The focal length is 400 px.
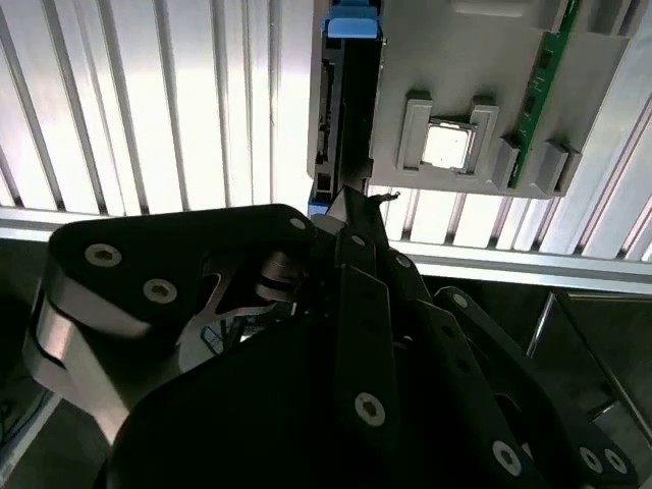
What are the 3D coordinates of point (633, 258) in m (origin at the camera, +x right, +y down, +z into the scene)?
(0.282, 0.014, 0.364)

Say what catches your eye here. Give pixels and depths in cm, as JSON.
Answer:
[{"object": "processor chip", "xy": [445, 146], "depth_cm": 30.1}, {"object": "green memory stick", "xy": [540, 92], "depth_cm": 26.6}]

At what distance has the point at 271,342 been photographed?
0.08 meters

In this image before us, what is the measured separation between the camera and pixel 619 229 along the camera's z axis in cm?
34.9

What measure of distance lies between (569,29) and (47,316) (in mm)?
297

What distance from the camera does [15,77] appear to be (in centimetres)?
30.6

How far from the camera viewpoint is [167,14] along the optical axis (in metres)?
0.28

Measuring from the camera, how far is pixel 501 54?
27.4cm

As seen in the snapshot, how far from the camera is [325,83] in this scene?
0.499 feet

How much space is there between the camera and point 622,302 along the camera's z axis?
4.132 ft

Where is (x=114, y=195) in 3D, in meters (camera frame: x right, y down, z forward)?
(-0.188, -0.042, 0.359)

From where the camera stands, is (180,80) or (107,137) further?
(107,137)

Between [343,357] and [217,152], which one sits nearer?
[343,357]

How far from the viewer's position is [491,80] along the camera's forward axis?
0.929ft

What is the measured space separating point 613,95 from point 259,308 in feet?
1.03

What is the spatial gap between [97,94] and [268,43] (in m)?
0.14

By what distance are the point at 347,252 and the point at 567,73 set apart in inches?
10.33
